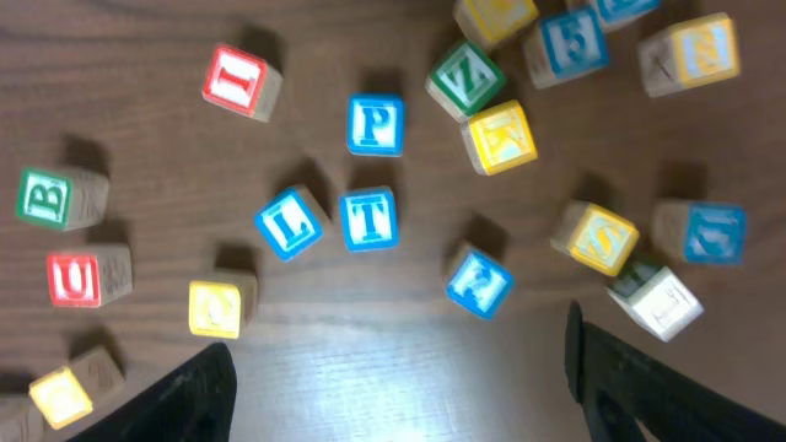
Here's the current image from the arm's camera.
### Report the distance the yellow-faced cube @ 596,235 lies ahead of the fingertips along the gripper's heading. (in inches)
5.1 in.

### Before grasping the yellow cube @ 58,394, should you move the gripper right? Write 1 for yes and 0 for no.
0

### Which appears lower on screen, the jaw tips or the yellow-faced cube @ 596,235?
The jaw tips.

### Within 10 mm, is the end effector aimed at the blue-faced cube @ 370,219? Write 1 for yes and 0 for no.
0

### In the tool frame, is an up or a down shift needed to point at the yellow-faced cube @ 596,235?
Down.

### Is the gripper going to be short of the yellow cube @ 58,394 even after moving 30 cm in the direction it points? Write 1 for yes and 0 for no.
0

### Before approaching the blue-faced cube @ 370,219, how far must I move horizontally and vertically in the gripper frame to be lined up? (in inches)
0.5 in to the left, then 0.9 in down.

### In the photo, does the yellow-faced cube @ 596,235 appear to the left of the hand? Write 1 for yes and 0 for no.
0

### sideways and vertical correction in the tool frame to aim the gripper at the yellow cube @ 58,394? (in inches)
8.0 in to the left, then 5.0 in down.

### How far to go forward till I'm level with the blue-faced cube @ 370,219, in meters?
0.132 m.

